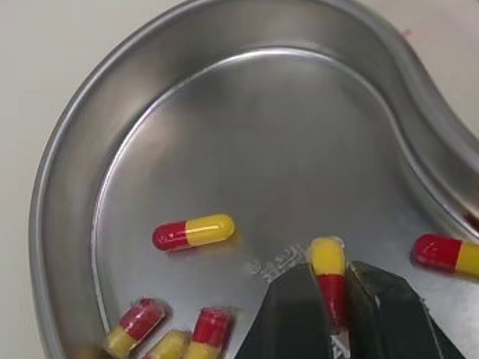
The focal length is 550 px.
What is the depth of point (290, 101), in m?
0.167
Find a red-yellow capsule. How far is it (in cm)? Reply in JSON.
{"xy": [187, 234], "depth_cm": 15.5}
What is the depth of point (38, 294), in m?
0.140
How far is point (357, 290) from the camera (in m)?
0.094
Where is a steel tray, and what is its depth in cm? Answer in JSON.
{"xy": [270, 104], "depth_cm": 16.9}
